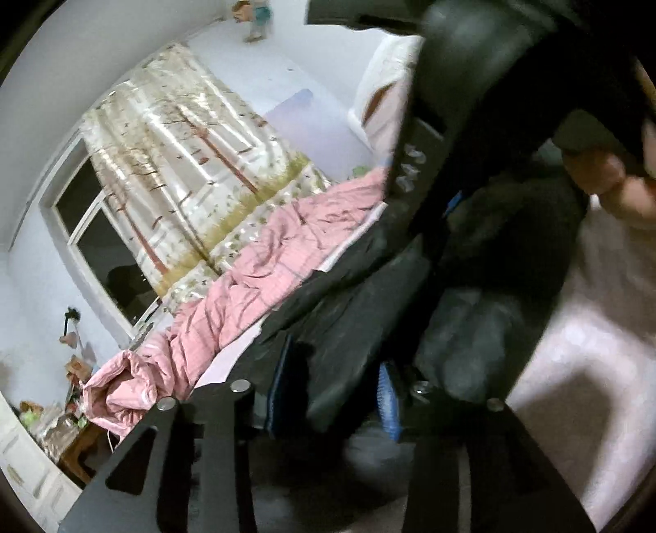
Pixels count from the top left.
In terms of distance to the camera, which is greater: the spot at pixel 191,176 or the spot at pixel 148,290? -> The spot at pixel 148,290
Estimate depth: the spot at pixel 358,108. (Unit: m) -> 1.31 m
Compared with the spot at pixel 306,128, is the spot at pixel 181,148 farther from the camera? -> No
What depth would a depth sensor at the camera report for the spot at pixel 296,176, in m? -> 1.39 m
